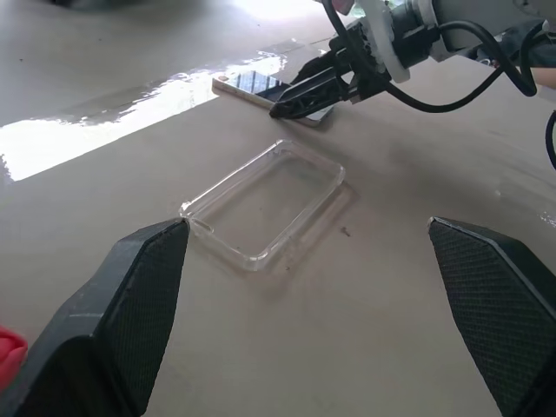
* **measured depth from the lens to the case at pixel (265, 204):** 8.8 inches.
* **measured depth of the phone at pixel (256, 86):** 13.2 inches.
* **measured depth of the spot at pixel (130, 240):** 3.0 inches.
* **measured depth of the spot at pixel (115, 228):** 7.3 inches.
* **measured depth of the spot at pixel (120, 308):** 2.4 inches.
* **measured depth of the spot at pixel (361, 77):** 10.3 inches.
